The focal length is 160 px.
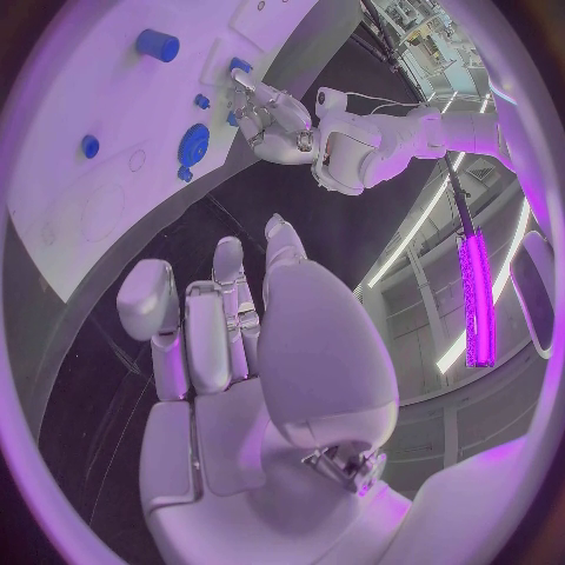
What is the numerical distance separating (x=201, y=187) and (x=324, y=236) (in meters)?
0.928

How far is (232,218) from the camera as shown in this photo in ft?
2.802

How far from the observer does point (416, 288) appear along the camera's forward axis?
2.154 metres

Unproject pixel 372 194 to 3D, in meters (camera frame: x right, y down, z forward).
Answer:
(0.690, -0.508, 0.964)

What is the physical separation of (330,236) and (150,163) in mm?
1115

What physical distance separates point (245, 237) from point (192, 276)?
351 mm

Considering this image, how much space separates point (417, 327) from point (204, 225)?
10.506 ft

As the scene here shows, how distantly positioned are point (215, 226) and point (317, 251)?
71.3 centimetres

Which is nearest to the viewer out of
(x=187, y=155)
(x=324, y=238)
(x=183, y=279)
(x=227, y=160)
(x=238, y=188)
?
(x=187, y=155)

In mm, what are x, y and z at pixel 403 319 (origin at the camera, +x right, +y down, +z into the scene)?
(2232, 533, 2267)

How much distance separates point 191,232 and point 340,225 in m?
0.967

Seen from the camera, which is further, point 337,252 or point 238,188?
point 337,252

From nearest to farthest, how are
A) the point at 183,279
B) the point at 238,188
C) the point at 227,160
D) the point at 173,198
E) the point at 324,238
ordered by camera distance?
the point at 173,198 < the point at 227,160 < the point at 183,279 < the point at 238,188 < the point at 324,238

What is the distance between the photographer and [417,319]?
2.081 meters

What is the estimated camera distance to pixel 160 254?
1.984 ft

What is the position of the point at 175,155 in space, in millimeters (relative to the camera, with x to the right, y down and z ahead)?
(-151, -150, 178)

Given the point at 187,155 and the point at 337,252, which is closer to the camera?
the point at 187,155

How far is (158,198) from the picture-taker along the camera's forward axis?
20.0 cm

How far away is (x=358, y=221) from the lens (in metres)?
1.057

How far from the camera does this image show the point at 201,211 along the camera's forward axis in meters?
0.755

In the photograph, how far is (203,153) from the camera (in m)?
0.210

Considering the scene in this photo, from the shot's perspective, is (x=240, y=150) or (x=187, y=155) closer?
(x=187, y=155)

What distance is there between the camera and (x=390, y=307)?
2.429 m
